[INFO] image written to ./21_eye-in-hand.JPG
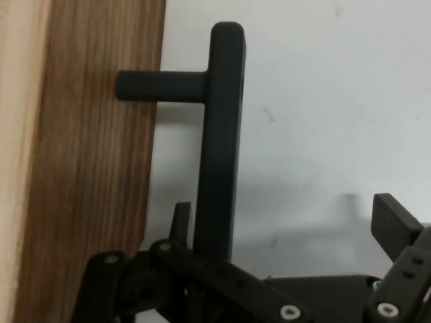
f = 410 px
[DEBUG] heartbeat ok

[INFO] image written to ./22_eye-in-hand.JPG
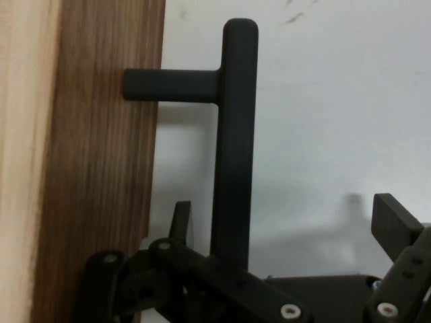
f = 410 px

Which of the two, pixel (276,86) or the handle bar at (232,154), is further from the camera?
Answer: Pixel (276,86).
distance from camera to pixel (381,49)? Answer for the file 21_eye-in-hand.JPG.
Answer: About 219 mm.
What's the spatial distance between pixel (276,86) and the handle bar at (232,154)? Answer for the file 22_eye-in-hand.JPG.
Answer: About 77 mm.
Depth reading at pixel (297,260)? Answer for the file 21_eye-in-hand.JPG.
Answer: About 213 mm.
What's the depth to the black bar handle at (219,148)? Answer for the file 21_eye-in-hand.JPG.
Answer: About 161 mm.
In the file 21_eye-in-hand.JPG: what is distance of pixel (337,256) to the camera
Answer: About 210 mm.
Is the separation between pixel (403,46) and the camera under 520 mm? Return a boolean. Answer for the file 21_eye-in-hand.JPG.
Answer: True
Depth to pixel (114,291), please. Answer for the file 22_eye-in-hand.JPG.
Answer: About 111 mm.
